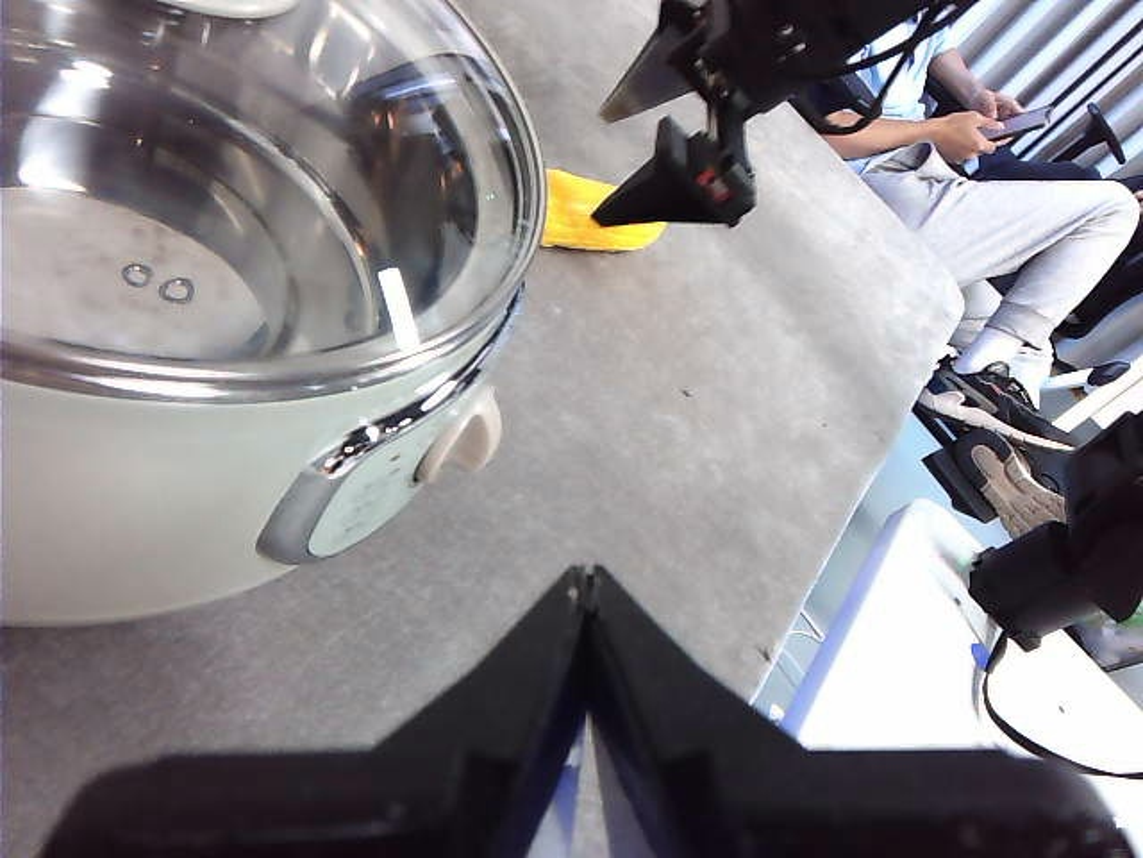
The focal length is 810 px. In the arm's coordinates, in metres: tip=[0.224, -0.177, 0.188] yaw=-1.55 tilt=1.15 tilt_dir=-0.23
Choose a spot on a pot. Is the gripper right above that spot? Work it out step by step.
Pot: pixel (161, 521)
Spot straight below the gripper: (301, 857)
Gap right in the picture ≈ -0.067 m
Gap up in the picture ≈ 0.045 m
Picture right, in the arm's axes = (cos(yaw), sin(yaw)) = (cos(-1.55), sin(-1.55)) = (0.021, -1.000)
Picture up, in the arm's axes = (-sin(yaw), cos(yaw)) = (1.000, 0.021)
Move = gap right × picture right + gap up × picture up = -0.067 × (0.021, -1.000) + 0.045 × (1.000, 0.021) = (0.044, 0.068) m
Target = tip + move = (0.224, -0.177) + (0.044, 0.068) = (0.268, -0.109) m
Length of the move = √(0.044² + 0.068²) = 0.081 m
Lined up (within 0.02 m)? 0.081 ≥ 0.02, so no
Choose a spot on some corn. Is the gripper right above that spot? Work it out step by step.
Corn: pixel (577, 211)
Spot straight below the gripper: (301, 857)
Gap right in the picture ≈ 0.074 m
Gap up in the picture ≈ 0.354 m
Picture right, in the arm's axes = (cos(yaw), sin(yaw)) = (cos(-1.55), sin(-1.55)) = (0.021, -1.000)
Picture up, in the arm's axes = (-sin(yaw), cos(yaw)) = (1.000, 0.021)
Move = gap right × picture right + gap up × picture up = 0.074 × (0.021, -1.000) + 0.354 × (1.000, 0.021) = (0.356, -0.067) m
Target = tip + move = (0.224, -0.177) + (0.356, -0.067) = (0.580, -0.244) m
Length of the move = √(0.356² + (-0.067)²) = 0.362 m
Lined up (within 0.02 m)? 0.362 ≥ 0.02, so no
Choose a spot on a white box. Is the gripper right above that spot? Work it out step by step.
White box: pixel (893, 699)
Spot straight below the gripper: (301, 857)
Gap right in the picture ≈ 0.291 m
Gap up in the picture ≈ 0.113 m
Picture right, in the arm's axes = (cos(yaw), sin(yaw)) = (cos(-1.55), sin(-1.55)) = (0.021, -1.000)
Picture up, in the arm's axes = (-sin(yaw), cos(yaw)) = (1.000, 0.021)
Move = gap right × picture right + gap up × picture up = 0.291 × (0.021, -1.000) + 0.113 × (1.000, 0.021) = (0.119, -0.289) m
Target = tip + move = (0.224, -0.177) + (0.119, -0.289) = (0.343, -0.466) m
Length of the move = √(0.119² + (-0.289)²) = 0.313 m
Lined up (within 0.02 m)? 0.313 ≥ 0.02, so no
